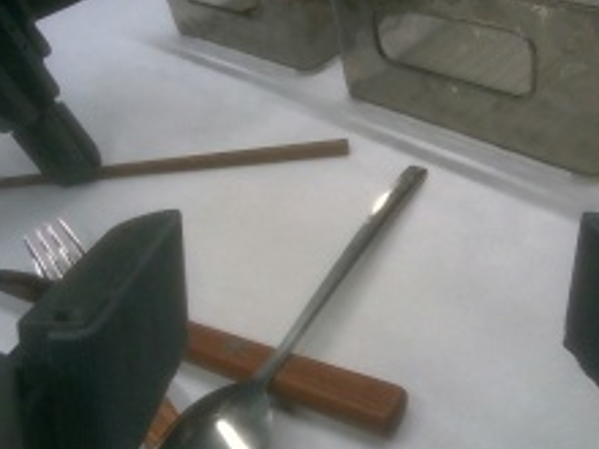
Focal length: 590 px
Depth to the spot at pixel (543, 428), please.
176 millimeters

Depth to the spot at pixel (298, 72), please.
365 millimeters

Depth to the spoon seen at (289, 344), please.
205 millimeters

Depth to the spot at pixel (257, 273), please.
247 millimeters

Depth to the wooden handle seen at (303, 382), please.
192 millimeters

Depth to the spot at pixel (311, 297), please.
226 millimeters

